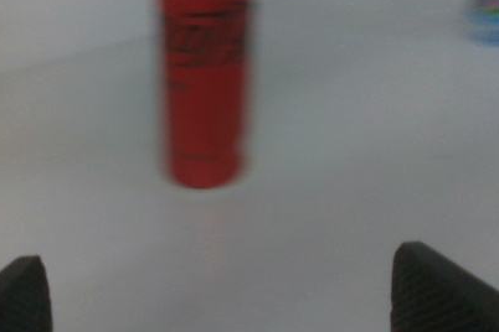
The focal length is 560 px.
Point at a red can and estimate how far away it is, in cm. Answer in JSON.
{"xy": [205, 56], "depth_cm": 30.9}
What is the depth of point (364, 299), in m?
0.291
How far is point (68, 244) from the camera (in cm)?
33.9
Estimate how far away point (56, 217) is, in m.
0.365
